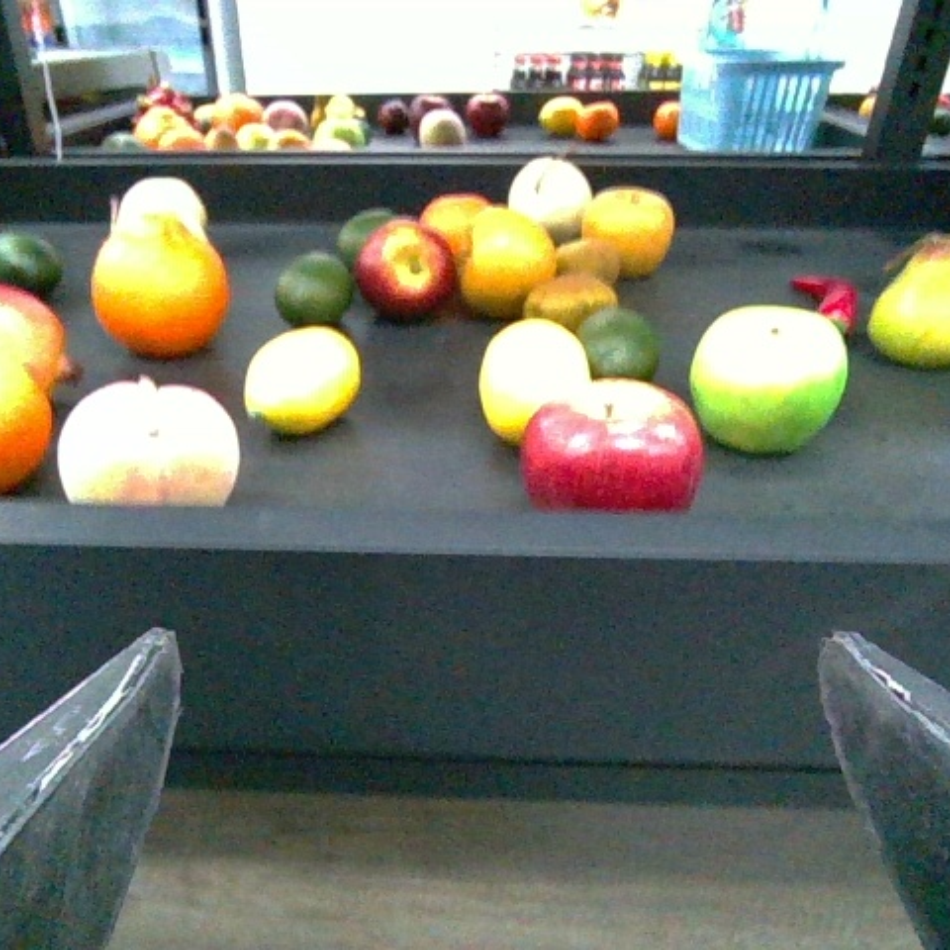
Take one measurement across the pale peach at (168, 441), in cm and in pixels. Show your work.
Actual span ≈ 8.1 cm
Endpoints: (58, 441), (238, 441)
Span in the image = 238 - 58 = 180 px
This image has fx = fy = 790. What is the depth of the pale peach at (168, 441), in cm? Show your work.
Distance = focal length × actual span / span in the image = 790 × 8.1 / 180 = 35.5 cm
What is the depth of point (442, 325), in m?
0.630
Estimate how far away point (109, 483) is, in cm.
34.5
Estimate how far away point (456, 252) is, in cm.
64.5
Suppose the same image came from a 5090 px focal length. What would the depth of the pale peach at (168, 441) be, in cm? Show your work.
Distance = focal length × actual span / span in the image = 5090 × 8.1 / 180 = 229.1 cm
